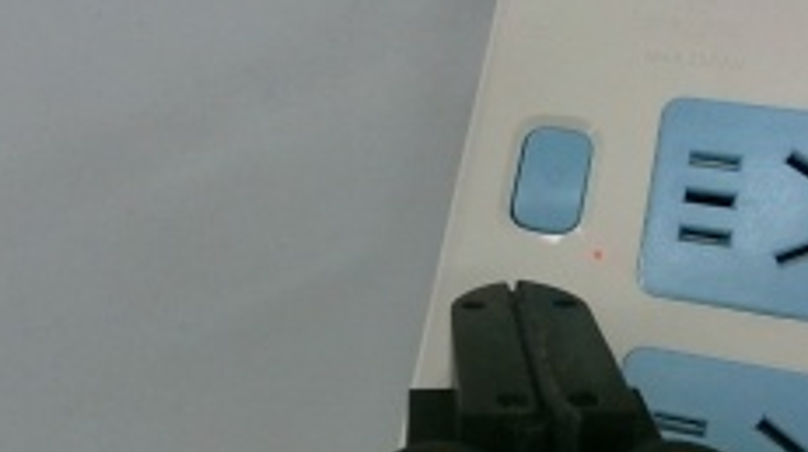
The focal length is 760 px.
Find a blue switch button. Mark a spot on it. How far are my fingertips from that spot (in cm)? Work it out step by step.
Where the fingertips would meet: at (516, 345), depth ≈ 11.4 cm
Blue switch button: at (557, 145), depth ≈ 12.5 cm
Ahead = object depth − fingertip depth = 12.5 − 11.4 = 1.1 cm
Right of the fingertips ≈ 0.8 cm
Down from the fingertips ≈ -3.2 cm
Straight-line distance = √(ahead² + right² + down²) = √(1.1² + 0.8² + (-3.2)²) = 3.5 cm
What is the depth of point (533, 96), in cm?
12.9
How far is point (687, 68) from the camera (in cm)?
12.5
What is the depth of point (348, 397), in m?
0.15
